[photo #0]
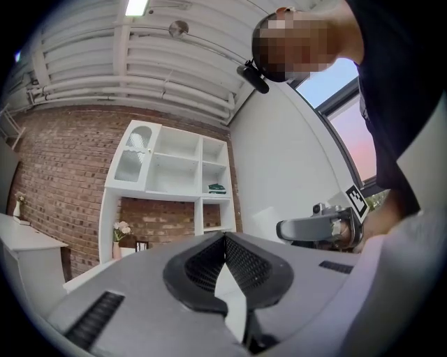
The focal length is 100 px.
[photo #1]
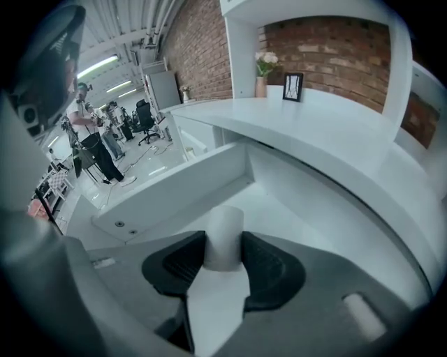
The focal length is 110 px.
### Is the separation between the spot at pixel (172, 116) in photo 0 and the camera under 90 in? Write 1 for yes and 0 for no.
1

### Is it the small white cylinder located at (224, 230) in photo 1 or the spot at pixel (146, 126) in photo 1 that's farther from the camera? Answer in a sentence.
Of the small white cylinder located at (224, 230) in photo 1 and the spot at pixel (146, 126) in photo 1, the one sitting further away is the spot at pixel (146, 126) in photo 1.

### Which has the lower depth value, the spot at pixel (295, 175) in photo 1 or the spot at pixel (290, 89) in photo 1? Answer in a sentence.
Weighing the spot at pixel (295, 175) in photo 1 against the spot at pixel (290, 89) in photo 1 for camera distance, the nearer is the spot at pixel (295, 175) in photo 1.

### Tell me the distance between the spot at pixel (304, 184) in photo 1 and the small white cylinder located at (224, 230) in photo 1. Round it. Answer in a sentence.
The Euclidean distance from the spot at pixel (304, 184) in photo 1 to the small white cylinder located at (224, 230) in photo 1 measures 5 in.

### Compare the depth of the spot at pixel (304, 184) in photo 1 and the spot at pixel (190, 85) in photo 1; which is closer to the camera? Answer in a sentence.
The spot at pixel (304, 184) in photo 1 and the spot at pixel (190, 85) in photo 1 differ in depth, and the closer of them is the spot at pixel (304, 184) in photo 1.

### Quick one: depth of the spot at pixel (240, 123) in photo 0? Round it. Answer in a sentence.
From the lens, the spot at pixel (240, 123) in photo 0 is about 62 in away.

